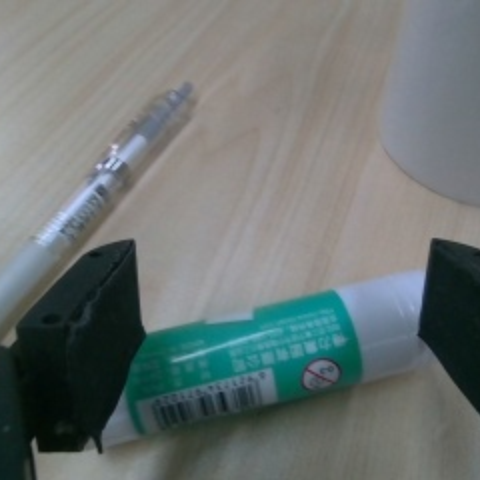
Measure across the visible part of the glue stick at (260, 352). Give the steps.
Real size ~ 2.2 cm
Edge pixels: (251, 312), (273, 402)
Size in pixels = sqrt((273 - 251)**2 + (402 - 312)**2) = 93 px
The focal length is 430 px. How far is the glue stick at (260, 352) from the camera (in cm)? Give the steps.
Depth = focal length * real size / size in pixels = 430 * 2.2 / 93 = 10.2 cm
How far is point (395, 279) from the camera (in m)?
0.116
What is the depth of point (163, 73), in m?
0.208
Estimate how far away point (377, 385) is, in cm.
12.2
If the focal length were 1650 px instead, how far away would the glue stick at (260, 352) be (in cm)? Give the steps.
Depth = focal length * real size / size in pixels = 1650 * 2.2 / 93 = 39.0 cm
